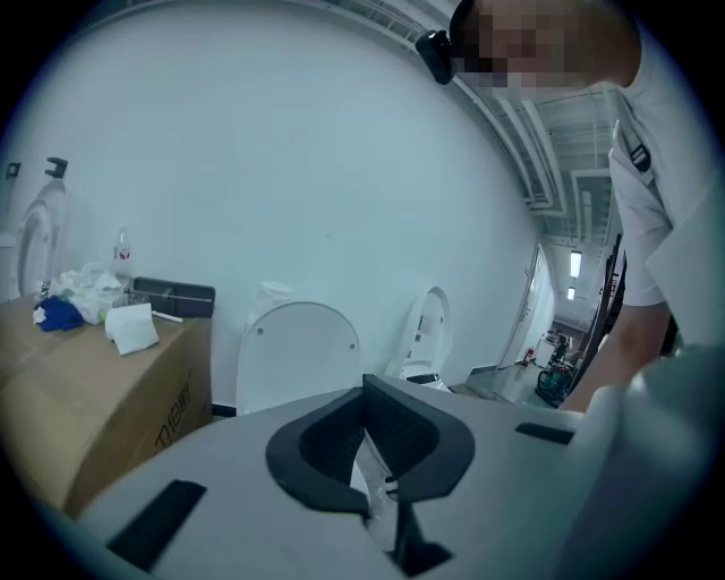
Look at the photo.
**Question:** Can you tell if the spot at x=354, y=222 is more than 50 inches away from the camera? Yes or no?
**Answer:** no

**Question:** Can you tell if the spot at x=375, y=309 is more than 85 inches away from the camera? Yes or no?
**Answer:** no

**Question:** Can you tell if the spot at x=266, y=160 is more than 9 inches away from the camera? Yes or no?
**Answer:** yes

**Question:** Can you tell if the spot at x=495, y=356 is more than 30 inches away from the camera? Yes or no?
**Answer:** yes

**Question:** Can you tell if the spot at x=230, y=188 is more than 10 inches away from the camera? Yes or no?
**Answer:** yes

**Question:** Can you tell if the spot at x=291, y=180 is more than 10 inches away from the camera? Yes or no?
**Answer:** yes

**Question:** Let me know whether the spot at x=504, y=365 is farther from the camera than 200 inches. Yes or no?
**Answer:** no

